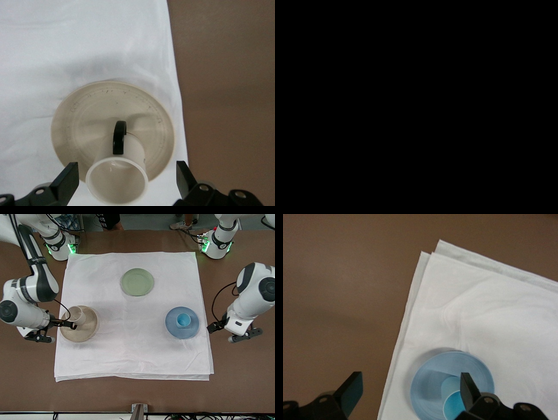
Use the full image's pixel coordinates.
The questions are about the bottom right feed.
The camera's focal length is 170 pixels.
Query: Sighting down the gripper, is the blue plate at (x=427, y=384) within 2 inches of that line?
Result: Nope
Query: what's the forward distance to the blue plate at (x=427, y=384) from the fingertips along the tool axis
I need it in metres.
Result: 0.220 metres
